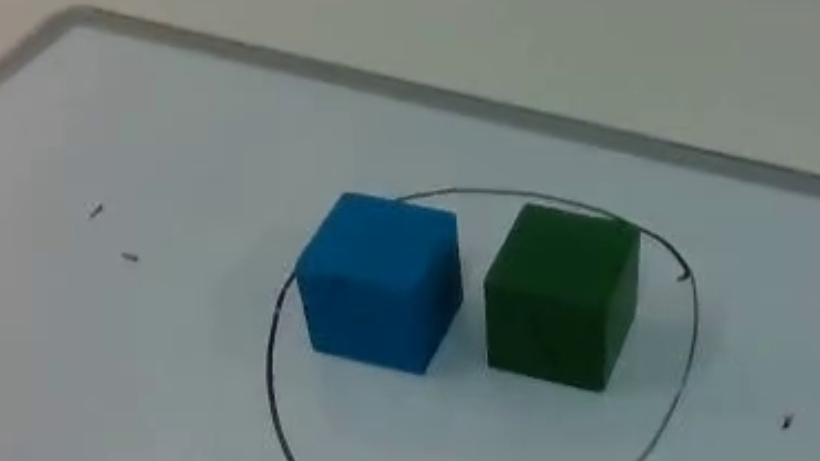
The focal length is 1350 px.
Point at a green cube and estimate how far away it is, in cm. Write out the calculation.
Pixel: (564, 278)
Edges: (541, 378), (579, 214)
Span in the image = sqrt((579 - 541)**2 + (378 - 214)**2) = 168 px
Physical span ~ 6.6 cm
Depth = focal length * physical span / span in the image = 1350 * 6.6 / 168 = 53.0 cm
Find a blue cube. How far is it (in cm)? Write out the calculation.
Pixel: (382, 267)
Edges: (363, 360), (396, 201)
Span in the image = sqrt((396 - 363)**2 + (360 - 201)**2) = 162 px
Physical span ~ 6.5 cm
Depth = focal length * physical span / span in the image = 1350 * 6.5 / 162 = 54.2 cm
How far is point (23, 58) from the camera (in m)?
0.72
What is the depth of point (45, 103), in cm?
69.4
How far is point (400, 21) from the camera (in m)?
0.74
